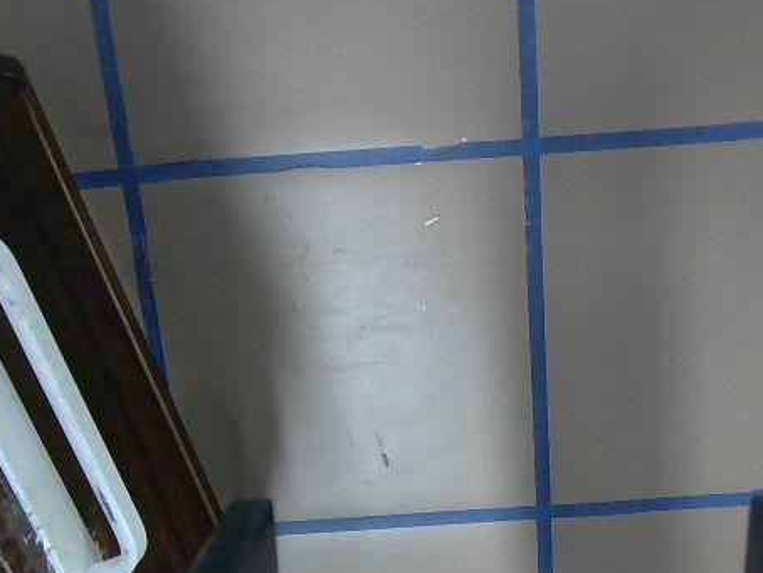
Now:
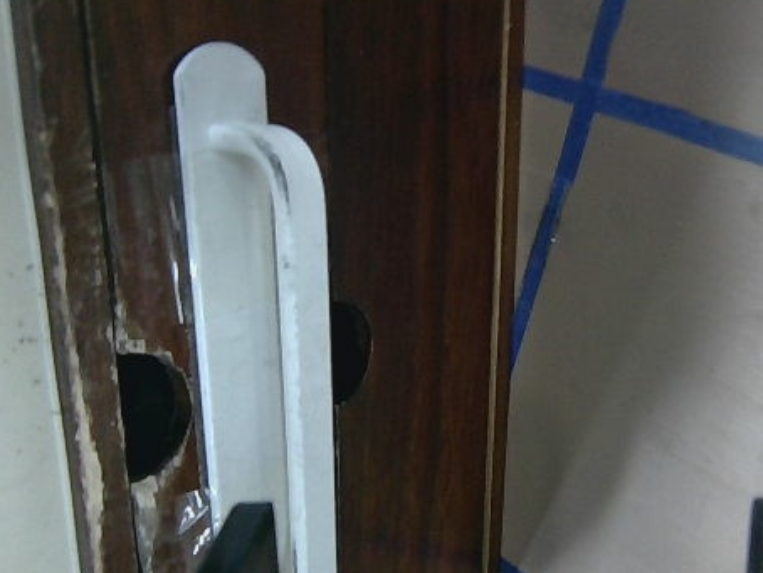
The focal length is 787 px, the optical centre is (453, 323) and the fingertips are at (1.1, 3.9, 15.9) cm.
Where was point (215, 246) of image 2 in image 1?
out of view
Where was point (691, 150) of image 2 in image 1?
[211, 181]
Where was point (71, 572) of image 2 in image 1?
out of view
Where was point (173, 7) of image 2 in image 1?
out of view
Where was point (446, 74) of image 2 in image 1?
[27, 189]
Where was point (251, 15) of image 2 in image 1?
out of view
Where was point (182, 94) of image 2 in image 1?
out of view
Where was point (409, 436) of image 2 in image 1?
[122, 443]
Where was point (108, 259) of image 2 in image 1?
out of view
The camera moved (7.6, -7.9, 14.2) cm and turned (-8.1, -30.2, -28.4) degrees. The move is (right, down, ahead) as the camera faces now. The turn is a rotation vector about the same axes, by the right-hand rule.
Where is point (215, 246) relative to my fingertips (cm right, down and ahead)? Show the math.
Same point in image 1: out of view, so can't triangulate
Estimated depth ≈ 22.0 cm
Right of the camera = (x − centre x) × depth / focal length = (215 − 453) × 22.0 / 787 = -6.7 cm
Down from the camera = (y − centre y) × depth / focal length = (246 − 323) × 22.0 / 787 = -2.2 cm
From the fingertips = (right, down, depth) − fingertips = (-6.7, -2.2, 22.0) − (1.1, 3.9, 15.9) = (-7.8, -6.1, 6.1) cm
Between the fingers? no
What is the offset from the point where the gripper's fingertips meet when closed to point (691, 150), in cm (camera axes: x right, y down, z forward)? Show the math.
Same point in image 1: (211, 181)
Lens distortion: small
Without the rotation = (211, 181) rotated by (8.1, 30.2, 28.4) degrees = (750, 65)
Parallax in y = 65 − 150 = -85 px
Pixels from centre = 65 − 323 = -258 px
Depth = (focal length × move down − pixels from centre × move ahead) / parallax = (787 × (-7.9) − (-258) × 14.2) / (-85) = (-6217.3 − (-3663.6)) / (-85) = -2553.7 / (-85) = 30.0 cm
Right of the camera = (x − centre x) × depth / focal length = (691 − 453) × 30.0 / 787 = 9.1 cm
Down from the camera = (y − centre y) × depth / focal length = (150 − 323) × 30.0 / 787 = -6.6 cm
From the fingertips = (right, down, depth) − fingertips = (9.1, -6.6, 30.0) − (1.1, 3.9, 15.9) = (8.0, -10.5, 14.1) cm
Between the fingers? no
